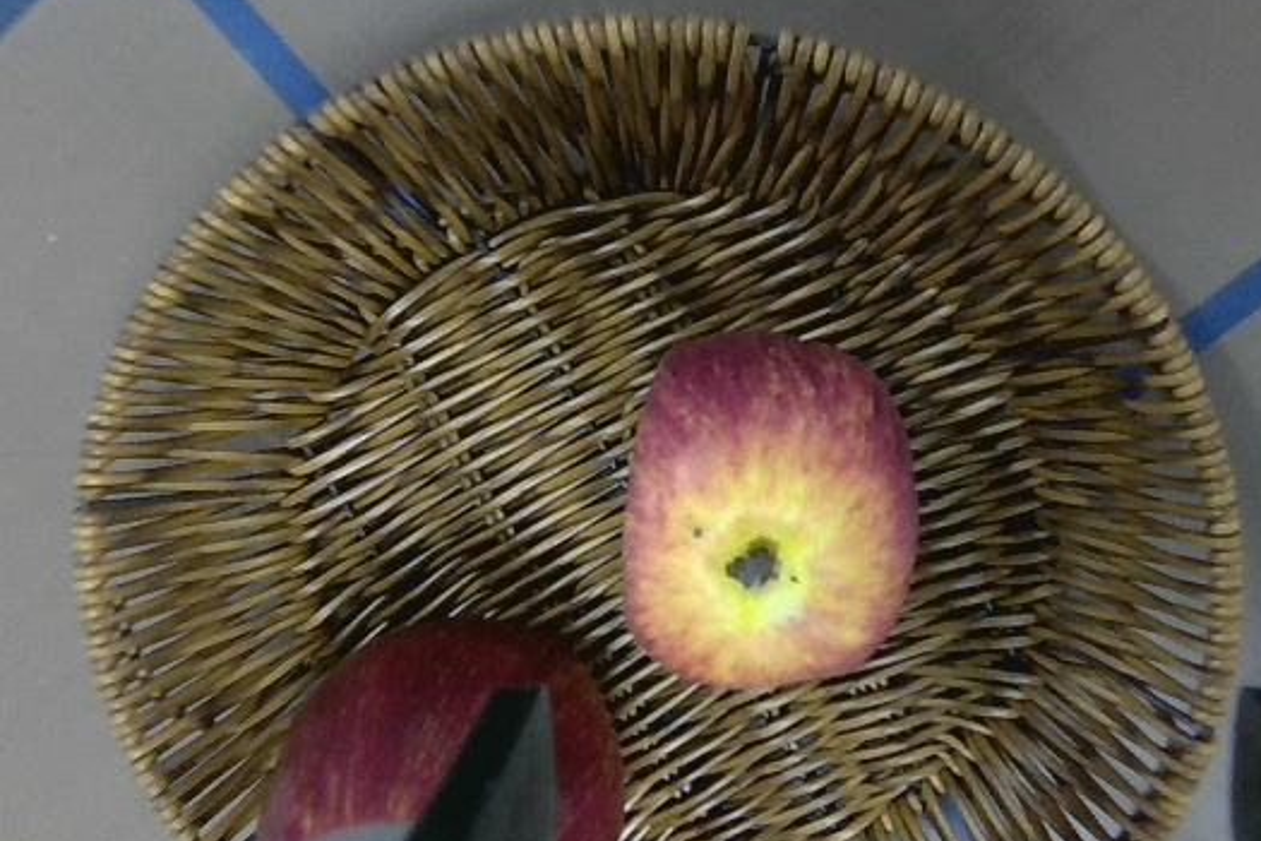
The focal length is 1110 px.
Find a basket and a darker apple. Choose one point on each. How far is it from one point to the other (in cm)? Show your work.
Basket: at (361, 376), depth ≈ 23.2 cm
Darker apple: at (397, 753), depth ≈ 20.0 cm
Difference in the image plane ≈ 7.0 cm
Depth difference = 23.2 - 20.0 = 3.2 cm
Straight-line distance = √(difference in the image plane² + depth difference²) = √(7.0² + 3.2²) = 7.7 cm
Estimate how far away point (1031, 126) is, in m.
0.232
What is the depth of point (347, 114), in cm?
20.3
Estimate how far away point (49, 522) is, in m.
0.244
